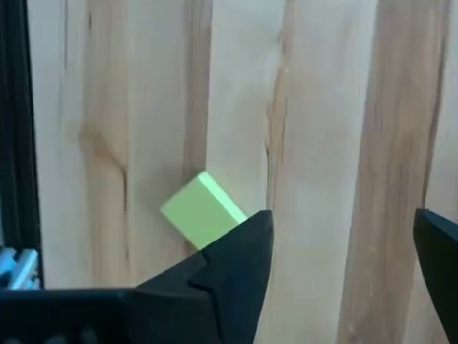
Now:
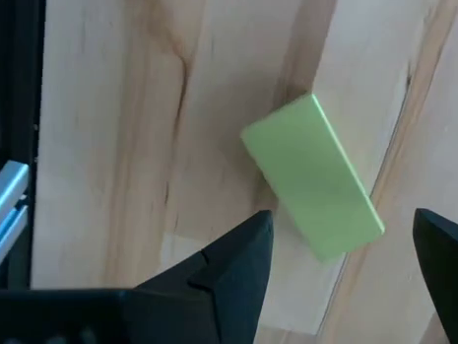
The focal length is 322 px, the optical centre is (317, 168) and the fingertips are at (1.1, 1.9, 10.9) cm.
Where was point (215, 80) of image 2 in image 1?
[143, 174]
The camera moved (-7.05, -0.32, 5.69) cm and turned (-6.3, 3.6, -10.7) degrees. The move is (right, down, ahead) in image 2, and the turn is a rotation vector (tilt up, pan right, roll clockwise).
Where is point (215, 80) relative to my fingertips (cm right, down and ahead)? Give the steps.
Same point in image 1: (143, 174)
Lens distortion: small
Without the rotation = (143, 174) rotated by (6.3, -3.6, 10.7) degrees = (120, 102)
Parallax in x = 120 − 215 = -95 px
Pixels from centre = 120 − 317 = -197 px
Depth = (focal length × move right − pixels from centre × move ahead) / parallax = (322 × (-7.05) − (-197) × 5.69) / (-95) = (-2270.1 − (-1120.93)) / (-95) = -1149.17 / (-95) = 12.1 cm
Right of the camera = (x − centre x) × depth / focal length = (215 − 317) × 12.1 / 322 = -3.8 cm
Down from the camera = (y − centre y) × depth / focal length = (80 − 168) × 12.1 / 322 = -3.3 cm
From the fingertips = (right, down, depth) − fingertips = (-3.8, -3.3, 12.1) − (1.1, 1.9, 10.9) = (-4.9, -5.2, 1.2) cm
Between the fingers? no
